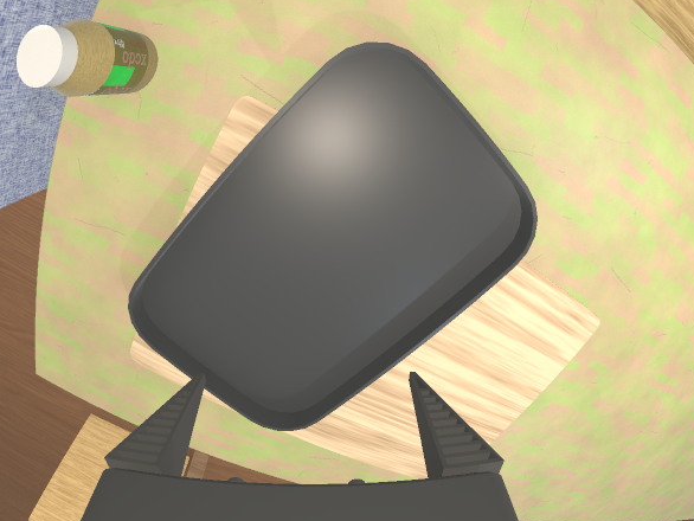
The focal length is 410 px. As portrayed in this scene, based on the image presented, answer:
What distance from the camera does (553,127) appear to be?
245mm

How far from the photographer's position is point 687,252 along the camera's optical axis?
0.941ft

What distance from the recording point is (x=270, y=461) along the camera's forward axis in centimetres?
36.0

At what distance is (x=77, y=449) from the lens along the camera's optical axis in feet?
3.97

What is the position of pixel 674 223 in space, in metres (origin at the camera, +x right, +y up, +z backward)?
(0.289, 0.032, -0.275)

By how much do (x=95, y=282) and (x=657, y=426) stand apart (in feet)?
2.10

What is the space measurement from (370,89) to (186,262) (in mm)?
171

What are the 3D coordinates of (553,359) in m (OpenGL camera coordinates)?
(0.184, -0.088, -0.321)

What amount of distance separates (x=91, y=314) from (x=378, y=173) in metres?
0.26

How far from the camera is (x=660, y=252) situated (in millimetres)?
286

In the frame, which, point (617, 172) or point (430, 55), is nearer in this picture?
point (430, 55)

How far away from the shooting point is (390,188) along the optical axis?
257mm

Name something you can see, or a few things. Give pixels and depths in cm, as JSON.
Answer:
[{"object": "bottle", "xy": [87, 59], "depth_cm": 15.0}, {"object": "tray", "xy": [335, 242], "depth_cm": 27.0}]

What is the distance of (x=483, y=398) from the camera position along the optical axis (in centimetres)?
33.4

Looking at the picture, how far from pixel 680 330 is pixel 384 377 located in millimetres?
322

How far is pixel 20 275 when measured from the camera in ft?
3.73
